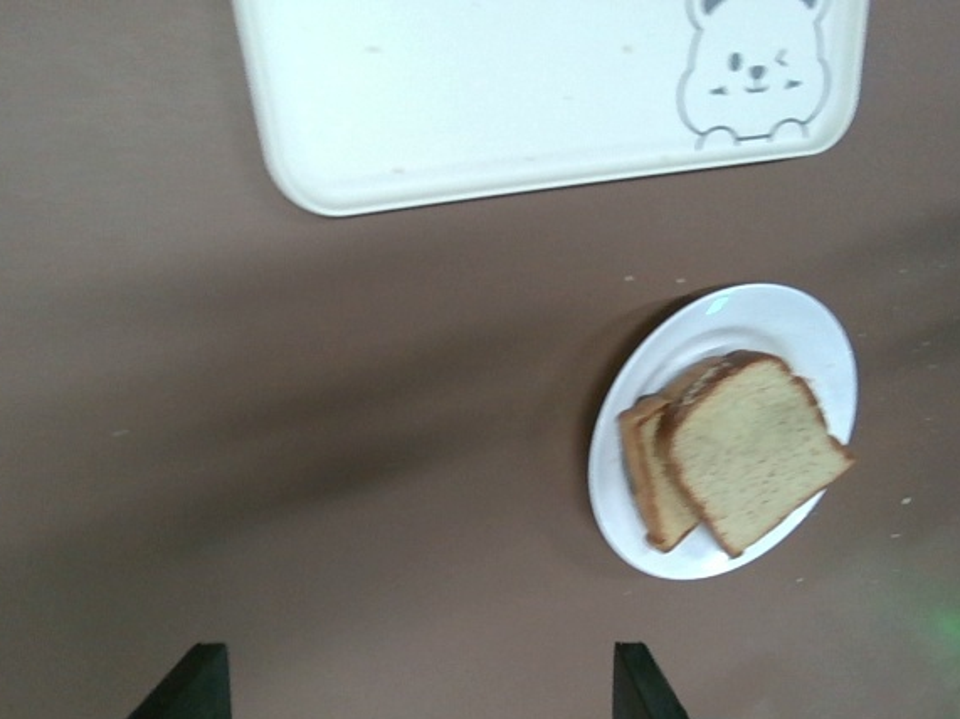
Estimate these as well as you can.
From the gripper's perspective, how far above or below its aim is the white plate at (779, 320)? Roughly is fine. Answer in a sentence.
In the tool frame, the up-or-down offset from the tool line to the white plate at (779, 320) is 10 cm up.

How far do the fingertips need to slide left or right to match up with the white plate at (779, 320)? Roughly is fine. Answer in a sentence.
With respect to the gripper tips, the lateral displacement of the white plate at (779, 320) is 23 cm right.

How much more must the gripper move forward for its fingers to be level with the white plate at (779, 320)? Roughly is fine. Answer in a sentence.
Along where the gripper points, the separation between its tips and the white plate at (779, 320) is 30 cm.

